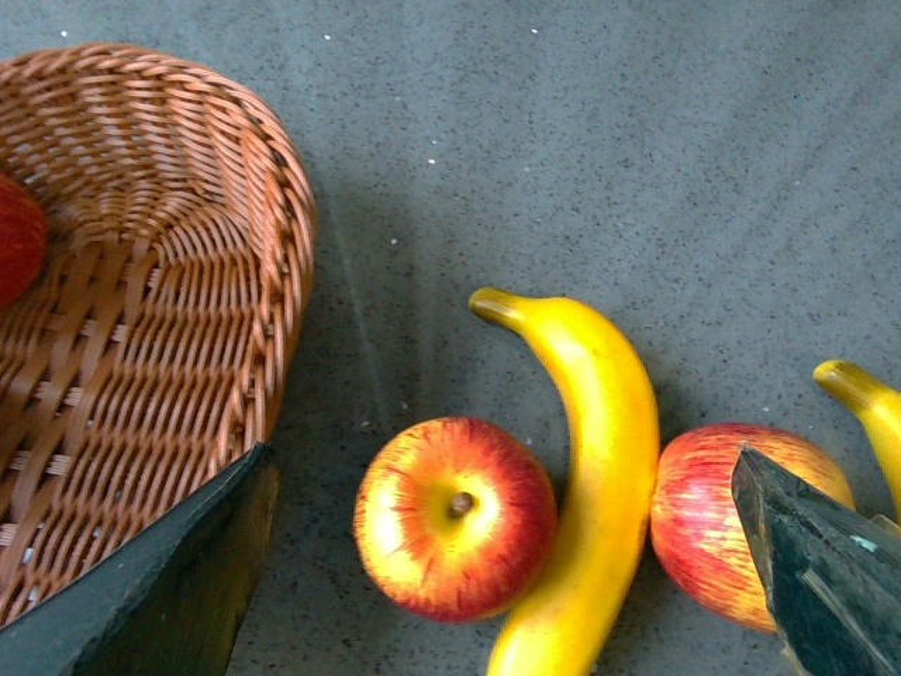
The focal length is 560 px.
- From the fingertips, how would one move along the gripper's axes to arrive at the apple @ column 455, row 513? No need to be exact.
- left 0 inches, down 3 inches, forward 2 inches
- Which way must you shift to be aligned with the basket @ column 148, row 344: left or right?
- left
- How far forward along the gripper's axis does the basket sit relative to the gripper's fingertips? No need to be exact.
- 6 inches
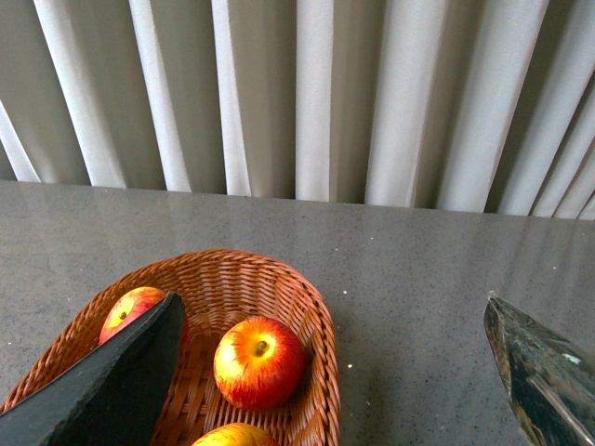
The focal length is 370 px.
- Which way must you shift to be aligned with the apple basket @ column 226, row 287: left or right?
- left
- How far forward along the gripper's axis does the apple basket sit relative to the gripper's fingertips? No need to be exact.
- 10 inches
